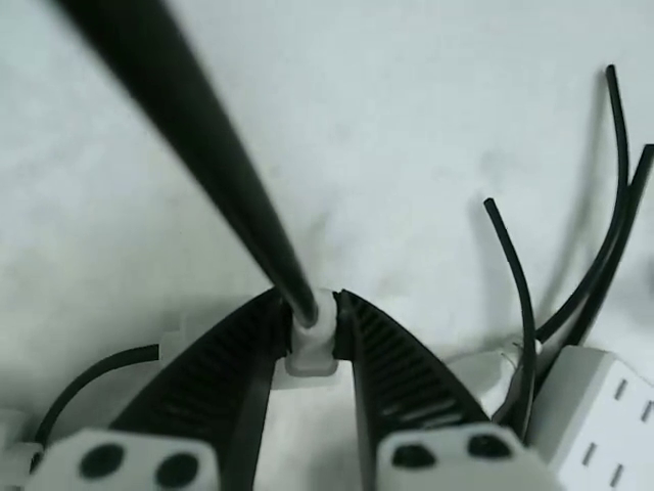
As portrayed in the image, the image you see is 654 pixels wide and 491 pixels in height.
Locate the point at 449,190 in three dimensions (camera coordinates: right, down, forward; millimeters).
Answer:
(49, -19, 179)

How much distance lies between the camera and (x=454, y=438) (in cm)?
7.9

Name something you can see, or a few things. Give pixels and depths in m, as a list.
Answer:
- white plug (309, 351): 0.123 m
- outlet strip (603, 414): 0.135 m

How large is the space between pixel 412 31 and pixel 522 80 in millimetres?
50

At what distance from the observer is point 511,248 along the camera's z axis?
0.166 metres

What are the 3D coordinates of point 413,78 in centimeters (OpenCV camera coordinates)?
(3.8, -6.6, 19.2)

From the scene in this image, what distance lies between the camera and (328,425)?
15.5 centimetres

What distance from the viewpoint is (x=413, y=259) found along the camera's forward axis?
0.561 ft

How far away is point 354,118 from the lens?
186mm

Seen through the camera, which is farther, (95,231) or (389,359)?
(95,231)

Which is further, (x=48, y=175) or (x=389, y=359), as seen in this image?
(x=48, y=175)

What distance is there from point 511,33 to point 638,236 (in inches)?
3.86

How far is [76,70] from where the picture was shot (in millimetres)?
190

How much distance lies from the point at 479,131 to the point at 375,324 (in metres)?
0.107

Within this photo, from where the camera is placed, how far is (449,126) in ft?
0.611

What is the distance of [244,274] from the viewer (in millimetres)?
168

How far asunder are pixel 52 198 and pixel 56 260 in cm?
2.4
